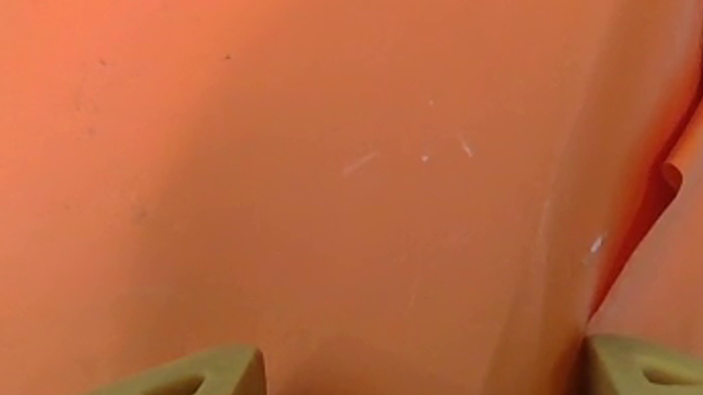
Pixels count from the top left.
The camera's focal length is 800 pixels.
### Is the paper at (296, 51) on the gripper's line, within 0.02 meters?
nope

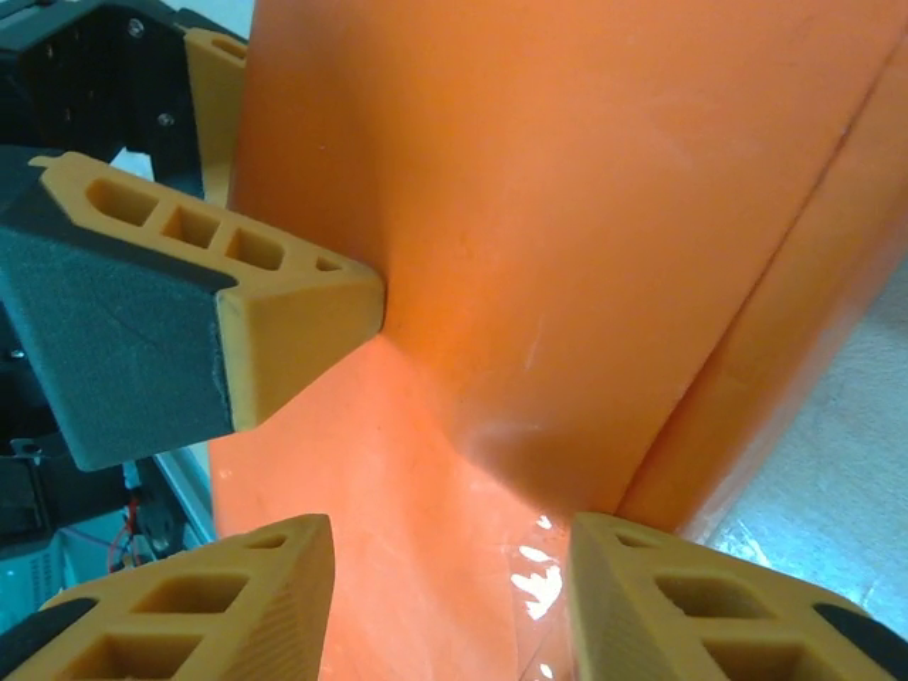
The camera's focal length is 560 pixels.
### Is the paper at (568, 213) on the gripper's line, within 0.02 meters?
nope

